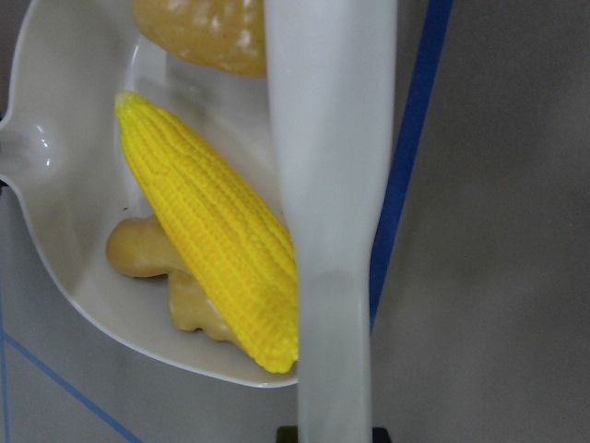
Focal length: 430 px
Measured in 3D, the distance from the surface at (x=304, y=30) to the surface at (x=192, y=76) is fifteen centimetres.
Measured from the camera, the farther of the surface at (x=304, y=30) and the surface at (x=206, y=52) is the surface at (x=206, y=52).
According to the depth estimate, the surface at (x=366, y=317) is twelve centimetres from the camera.
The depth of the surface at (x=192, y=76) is twenty-four centimetres.
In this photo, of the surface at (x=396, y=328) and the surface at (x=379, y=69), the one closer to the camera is the surface at (x=379, y=69).
